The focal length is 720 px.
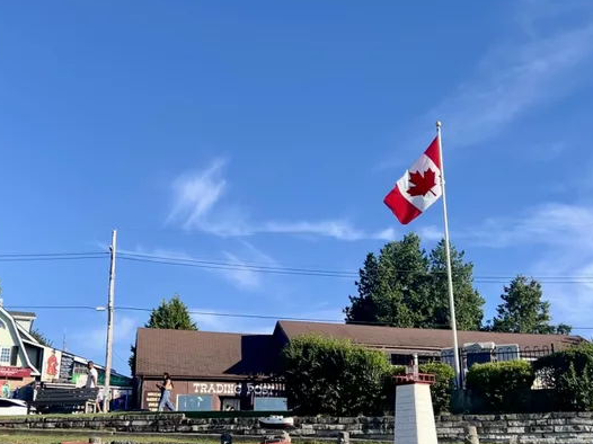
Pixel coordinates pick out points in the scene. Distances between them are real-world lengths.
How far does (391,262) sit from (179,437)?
143 ft

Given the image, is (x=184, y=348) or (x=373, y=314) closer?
(x=184, y=348)

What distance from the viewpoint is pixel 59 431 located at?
2063cm

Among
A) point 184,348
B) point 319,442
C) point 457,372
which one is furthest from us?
point 184,348

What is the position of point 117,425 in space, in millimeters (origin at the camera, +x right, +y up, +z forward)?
(-5228, -5959, 20824)

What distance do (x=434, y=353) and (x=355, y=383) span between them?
12754mm

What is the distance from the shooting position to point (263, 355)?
121ft

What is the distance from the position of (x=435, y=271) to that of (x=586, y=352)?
3972 centimetres

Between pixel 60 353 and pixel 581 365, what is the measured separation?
41534 millimetres

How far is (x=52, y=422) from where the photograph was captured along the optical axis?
21.3m

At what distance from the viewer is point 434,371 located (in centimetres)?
2281

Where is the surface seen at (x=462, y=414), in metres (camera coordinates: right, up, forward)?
(4.87, -5.64, 21.17)

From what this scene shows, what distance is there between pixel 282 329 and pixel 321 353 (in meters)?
13.3

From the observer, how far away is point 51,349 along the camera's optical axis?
49.3 metres

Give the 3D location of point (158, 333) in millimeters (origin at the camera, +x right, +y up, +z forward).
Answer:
(-7287, -5870, 37819)

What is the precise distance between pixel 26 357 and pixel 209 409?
1963 centimetres

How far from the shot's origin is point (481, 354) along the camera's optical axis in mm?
28633

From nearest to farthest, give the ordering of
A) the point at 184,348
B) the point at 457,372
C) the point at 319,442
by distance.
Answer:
the point at 319,442
the point at 457,372
the point at 184,348

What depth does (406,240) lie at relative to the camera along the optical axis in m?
63.0

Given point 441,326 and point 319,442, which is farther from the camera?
point 441,326

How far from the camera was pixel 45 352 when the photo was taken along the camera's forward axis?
47.8m

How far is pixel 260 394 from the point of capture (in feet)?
106
